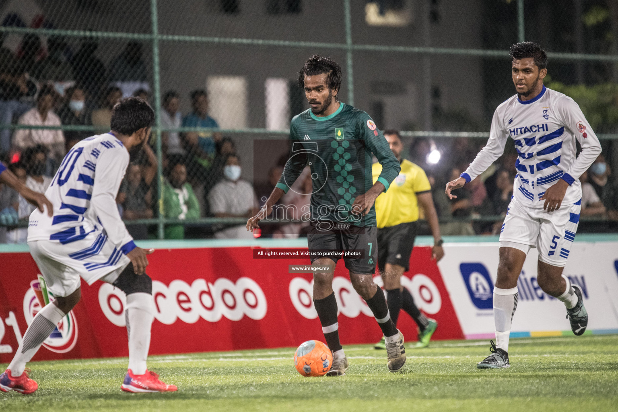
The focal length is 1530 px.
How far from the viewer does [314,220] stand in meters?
12.2

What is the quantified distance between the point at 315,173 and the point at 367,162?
535 mm

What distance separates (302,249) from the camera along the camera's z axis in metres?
19.3

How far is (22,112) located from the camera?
18.9m

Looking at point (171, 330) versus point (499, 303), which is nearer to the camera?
point (499, 303)

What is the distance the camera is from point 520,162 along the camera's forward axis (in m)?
13.2

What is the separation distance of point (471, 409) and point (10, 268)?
8926mm

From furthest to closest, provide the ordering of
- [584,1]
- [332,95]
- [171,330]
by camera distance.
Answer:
[584,1], [171,330], [332,95]

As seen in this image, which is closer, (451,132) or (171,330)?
(171,330)

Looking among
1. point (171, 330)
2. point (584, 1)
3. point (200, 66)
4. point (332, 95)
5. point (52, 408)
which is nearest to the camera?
point (52, 408)

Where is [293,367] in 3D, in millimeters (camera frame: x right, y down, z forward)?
(-138, 1475, 14039)

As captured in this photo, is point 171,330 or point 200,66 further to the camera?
point 200,66

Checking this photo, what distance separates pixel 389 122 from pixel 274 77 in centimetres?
1290

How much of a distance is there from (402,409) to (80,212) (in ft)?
9.03

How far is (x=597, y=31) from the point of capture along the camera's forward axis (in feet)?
142

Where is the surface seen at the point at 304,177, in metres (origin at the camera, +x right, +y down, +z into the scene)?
(-0.07, -0.42, 22.73)

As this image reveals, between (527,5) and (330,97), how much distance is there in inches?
1338

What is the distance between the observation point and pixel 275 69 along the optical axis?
38531mm

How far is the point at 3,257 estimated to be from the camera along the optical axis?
16812mm

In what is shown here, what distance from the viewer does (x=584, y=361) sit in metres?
13.8

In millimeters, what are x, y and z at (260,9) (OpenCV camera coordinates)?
(-1237, -4974, 38812)

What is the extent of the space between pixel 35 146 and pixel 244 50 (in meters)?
15.6

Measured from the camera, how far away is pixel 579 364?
1331 cm
